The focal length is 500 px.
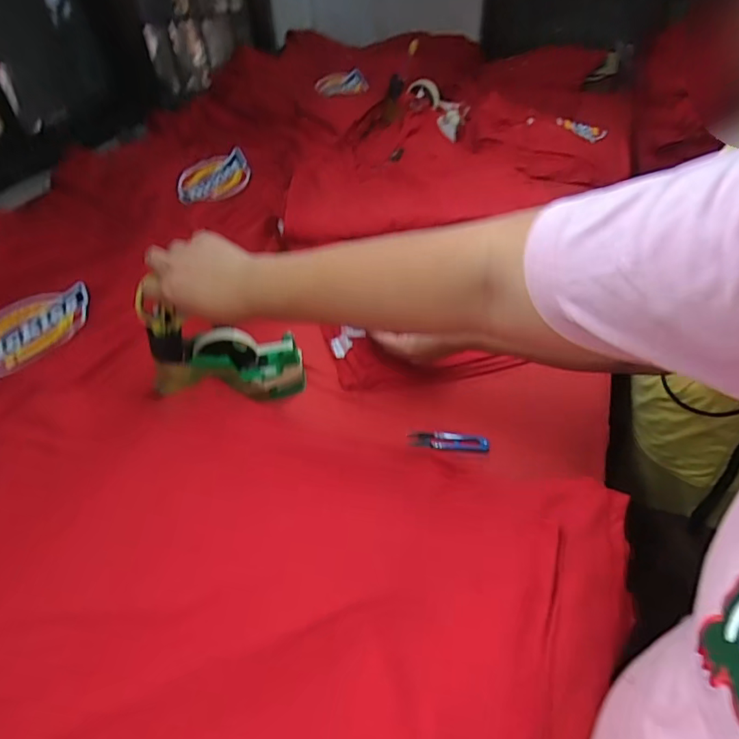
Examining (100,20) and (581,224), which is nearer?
(581,224)

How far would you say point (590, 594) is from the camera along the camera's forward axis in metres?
0.47

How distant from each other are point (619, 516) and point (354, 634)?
0.31 m

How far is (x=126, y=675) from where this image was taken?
1.409ft

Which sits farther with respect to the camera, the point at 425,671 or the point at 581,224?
the point at 425,671

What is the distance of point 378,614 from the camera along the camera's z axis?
452 mm

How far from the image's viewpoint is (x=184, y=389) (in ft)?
2.08

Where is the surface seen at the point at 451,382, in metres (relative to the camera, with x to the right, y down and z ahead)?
(0.120, 0.019, 0.721)

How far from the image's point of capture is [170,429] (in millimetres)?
595

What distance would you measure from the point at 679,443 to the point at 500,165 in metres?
0.73

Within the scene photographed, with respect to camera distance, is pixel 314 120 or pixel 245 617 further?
pixel 314 120

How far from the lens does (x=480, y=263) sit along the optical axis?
342 mm

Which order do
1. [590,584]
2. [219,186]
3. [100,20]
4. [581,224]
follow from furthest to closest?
[100,20]
[219,186]
[590,584]
[581,224]

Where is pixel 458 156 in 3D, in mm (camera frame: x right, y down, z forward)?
(210, -505, 1180)

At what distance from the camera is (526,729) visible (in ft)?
1.31

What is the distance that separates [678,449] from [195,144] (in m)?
1.17

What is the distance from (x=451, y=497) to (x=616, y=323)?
0.33 meters

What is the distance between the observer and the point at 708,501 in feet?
2.69

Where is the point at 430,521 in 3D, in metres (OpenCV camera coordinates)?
(0.064, 0.159, 0.520)

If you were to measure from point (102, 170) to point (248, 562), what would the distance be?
870 mm

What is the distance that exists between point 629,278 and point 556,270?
4.3 cm

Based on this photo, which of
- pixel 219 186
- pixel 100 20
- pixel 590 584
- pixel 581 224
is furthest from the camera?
pixel 100 20

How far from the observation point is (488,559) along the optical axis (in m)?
0.49
